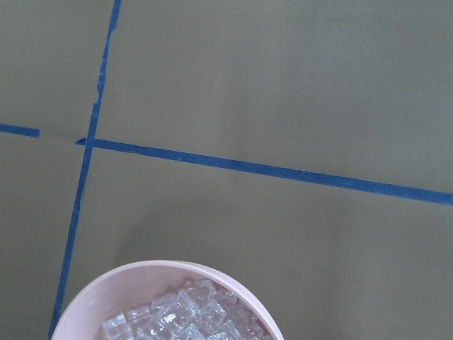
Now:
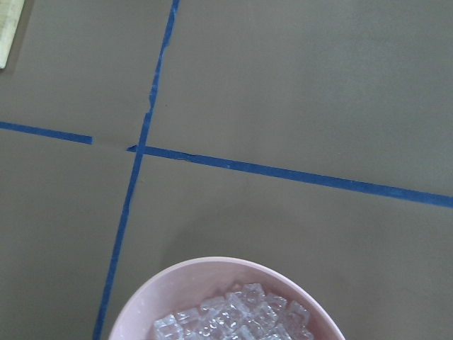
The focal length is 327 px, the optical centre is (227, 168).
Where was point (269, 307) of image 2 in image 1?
[218, 305]
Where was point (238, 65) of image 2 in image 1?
[189, 50]
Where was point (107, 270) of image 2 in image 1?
[61, 268]
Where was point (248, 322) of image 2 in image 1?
[196, 321]
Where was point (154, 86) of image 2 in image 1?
[102, 74]
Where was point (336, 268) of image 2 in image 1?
[289, 261]
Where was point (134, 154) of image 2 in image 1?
[84, 147]
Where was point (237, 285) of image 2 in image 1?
[188, 282]
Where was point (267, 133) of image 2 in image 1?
[219, 123]
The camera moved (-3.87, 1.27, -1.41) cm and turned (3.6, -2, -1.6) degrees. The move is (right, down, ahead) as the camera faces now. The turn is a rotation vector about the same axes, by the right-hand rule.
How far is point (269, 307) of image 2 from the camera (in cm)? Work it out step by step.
In image 1: (218, 305)
Lens distortion: small
Corrected for the turn = (218, 305) rotated by (-3.6, 2, 1.6) degrees = (225, 330)
Parallax in x = 225 - 269 = -44 px
Pixels from centre = 225 - 227 = -2 px
Depth = (focal length * move right - pixels from centre * move ahead) / parallax = (327 * (-3.87) - (-2) * (-1.41)) / (-44) = (-1265.49 - 2.82) / (-44) = -1268.31 / (-44) = 28.8 cm
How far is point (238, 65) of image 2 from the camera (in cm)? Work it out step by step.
In image 1: (189, 50)
Lens distortion: small
Corrected for the turn = (189, 50) rotated by (-3.6, 2, 1.6) degrees = (204, 72)
Parallax in x = 204 - 238 = -34 px
Pixels from centre = 204 - 227 = -23 px
Depth = (focal length * move right - pixels from centre * move ahead) / parallax = (327 * (-3.87) - (-23) * (-1.41)) / (-34) = (-1265.49 - 32.43) / (-34) = -1297.92 / (-34) = 38.2 cm
